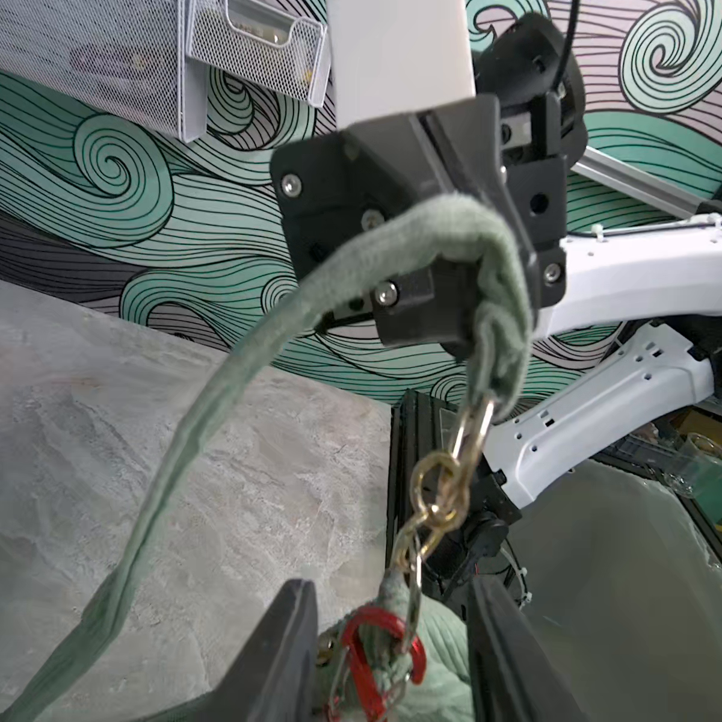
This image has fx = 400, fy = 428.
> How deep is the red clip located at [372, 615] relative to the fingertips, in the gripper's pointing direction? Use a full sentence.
The fingertips would come level with the red clip located at [372, 615] after a forward move of 10 mm.
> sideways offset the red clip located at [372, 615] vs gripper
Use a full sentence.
Laterally, the red clip located at [372, 615] lies away from the gripper tips by 5 mm to the left.
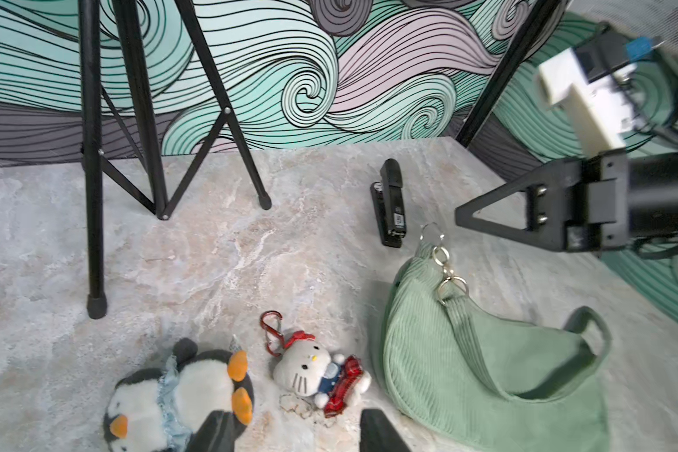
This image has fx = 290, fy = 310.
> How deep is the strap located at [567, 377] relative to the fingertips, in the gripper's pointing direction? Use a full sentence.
The fingertips would come level with the strap located at [567, 377] after a forward move of 175 mm.
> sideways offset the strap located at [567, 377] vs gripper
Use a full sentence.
Laterally, the strap located at [567, 377] lies away from the gripper tips by 306 mm to the right.
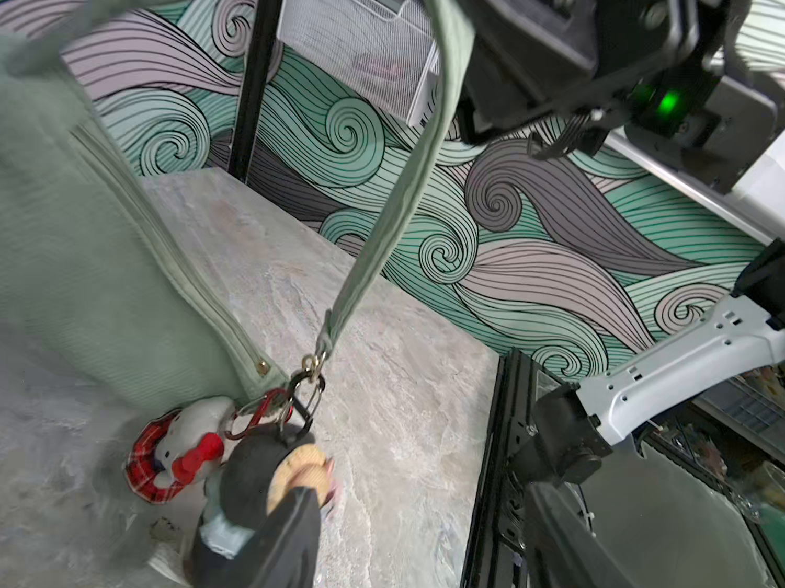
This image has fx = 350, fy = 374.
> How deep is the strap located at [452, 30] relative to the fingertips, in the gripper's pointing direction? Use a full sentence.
The fingertips would come level with the strap located at [452, 30] after a forward move of 73 mm.
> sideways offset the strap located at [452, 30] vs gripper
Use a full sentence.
Laterally, the strap located at [452, 30] lies away from the gripper tips by 10 mm to the right.
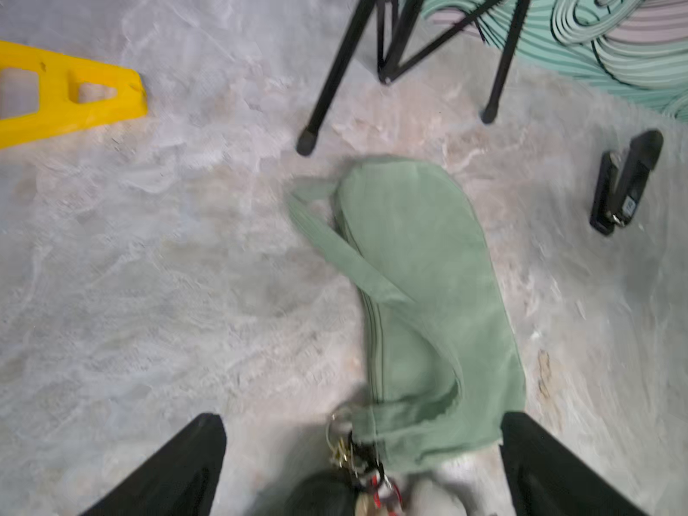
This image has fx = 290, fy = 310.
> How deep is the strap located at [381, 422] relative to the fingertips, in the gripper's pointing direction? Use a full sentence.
The fingertips would come level with the strap located at [381, 422] after a forward move of 98 mm.
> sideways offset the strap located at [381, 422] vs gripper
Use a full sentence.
Laterally, the strap located at [381, 422] lies away from the gripper tips by 18 mm to the right.
